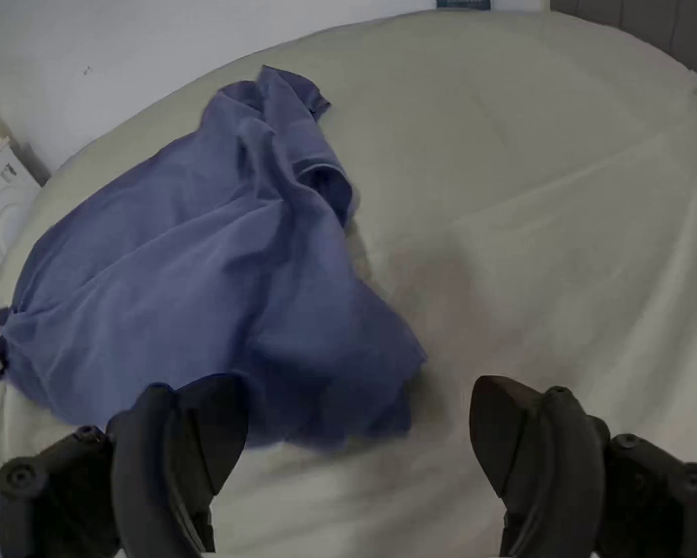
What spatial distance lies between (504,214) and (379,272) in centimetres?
8.5

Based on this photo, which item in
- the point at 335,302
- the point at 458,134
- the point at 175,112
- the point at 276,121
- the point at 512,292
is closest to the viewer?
the point at 512,292

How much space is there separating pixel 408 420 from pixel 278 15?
3.143 feet

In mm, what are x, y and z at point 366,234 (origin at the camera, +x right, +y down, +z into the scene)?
(11, -27, 173)

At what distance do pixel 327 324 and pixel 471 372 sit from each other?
0.09m

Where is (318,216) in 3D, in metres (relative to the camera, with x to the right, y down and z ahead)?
(-0.022, -0.045, 0.202)

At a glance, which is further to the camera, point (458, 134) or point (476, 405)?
point (458, 134)

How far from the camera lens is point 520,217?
15.0 centimetres

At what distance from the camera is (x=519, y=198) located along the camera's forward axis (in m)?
0.16

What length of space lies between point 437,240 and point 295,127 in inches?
7.85

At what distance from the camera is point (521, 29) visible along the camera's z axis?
12.81 inches

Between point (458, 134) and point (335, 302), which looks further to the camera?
point (458, 134)

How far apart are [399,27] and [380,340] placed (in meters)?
0.62

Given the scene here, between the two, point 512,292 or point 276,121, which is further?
point 276,121

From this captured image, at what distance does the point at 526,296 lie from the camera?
0.421ft

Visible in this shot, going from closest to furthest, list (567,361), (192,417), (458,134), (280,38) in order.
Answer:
(192,417) < (567,361) < (458,134) < (280,38)

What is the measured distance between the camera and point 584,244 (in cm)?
12.9

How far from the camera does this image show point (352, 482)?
109mm

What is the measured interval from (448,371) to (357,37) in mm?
616

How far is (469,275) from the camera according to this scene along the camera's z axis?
0.14 metres

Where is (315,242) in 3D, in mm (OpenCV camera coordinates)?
(-23, -25, 196)

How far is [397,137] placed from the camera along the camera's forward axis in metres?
0.22

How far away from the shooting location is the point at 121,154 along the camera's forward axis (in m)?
0.44
